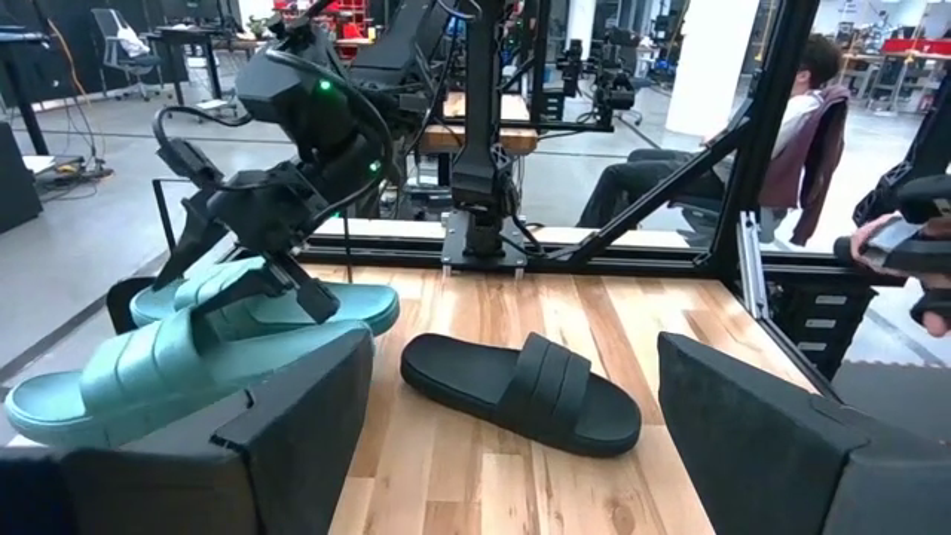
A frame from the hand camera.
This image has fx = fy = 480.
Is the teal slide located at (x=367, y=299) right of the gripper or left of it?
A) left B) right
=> A) left
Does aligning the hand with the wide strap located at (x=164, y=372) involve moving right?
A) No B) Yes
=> A) No
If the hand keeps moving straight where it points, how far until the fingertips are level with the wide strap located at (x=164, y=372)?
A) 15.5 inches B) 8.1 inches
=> B) 8.1 inches
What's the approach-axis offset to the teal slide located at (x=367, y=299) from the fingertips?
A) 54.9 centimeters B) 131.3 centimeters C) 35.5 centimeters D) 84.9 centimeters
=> C) 35.5 centimeters
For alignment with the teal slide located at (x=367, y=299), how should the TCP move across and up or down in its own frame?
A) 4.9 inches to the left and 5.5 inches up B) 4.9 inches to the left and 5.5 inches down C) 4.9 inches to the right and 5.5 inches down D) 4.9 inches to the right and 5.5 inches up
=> B) 4.9 inches to the left and 5.5 inches down
